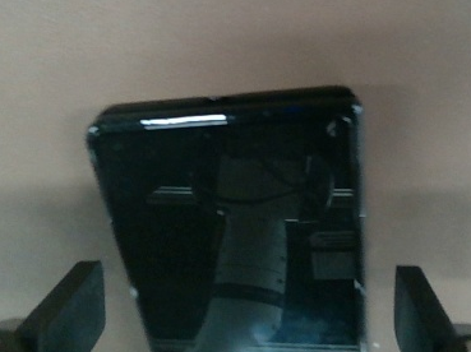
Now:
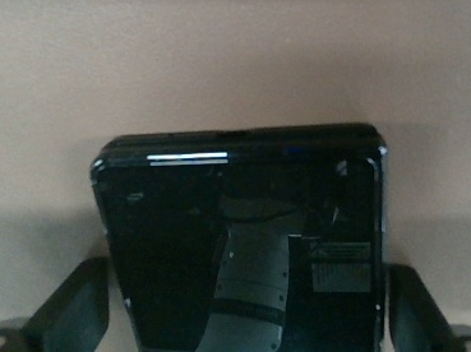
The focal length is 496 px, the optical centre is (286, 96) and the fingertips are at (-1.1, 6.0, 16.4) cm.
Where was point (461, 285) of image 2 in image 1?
[442, 254]
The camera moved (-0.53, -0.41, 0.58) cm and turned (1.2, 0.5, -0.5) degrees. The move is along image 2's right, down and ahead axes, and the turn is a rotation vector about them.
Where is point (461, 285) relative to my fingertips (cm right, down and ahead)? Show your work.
Match in image 1: (442, 254)
Lens distortion: small
Corrected for the turn = (442, 254) rotated by (-1.2, -0.5, 0.5) degrees = (437, 266)
Parallax in x = 437 - 461 = -24 px
Pixels from centre = 437 - 286 = 151 px
Depth = (focal length * move right - pixels from centre * move ahead) / parallax = (496 * (-0.53) - 151 * 0.58) / (-24) = (-262.88 - 87.58) / (-24) = -350.46 / (-24) = 14.6 cm
Right of the camera = (x - centre x) * depth / focal length = (461 - 286) * 14.6 / 496 = 5.2 cm
Down from the camera = (y - centre y) * depth / focal length = (285 - 96) * 14.6 / 496 = 5.6 cm
From the fingertips = (right, down, depth) - fingertips = (5.2, 5.6, 14.6) - (-1.1, 6.0, 16.4) = (6.3, -0.4, -1.8) cm
Between the fingers? no
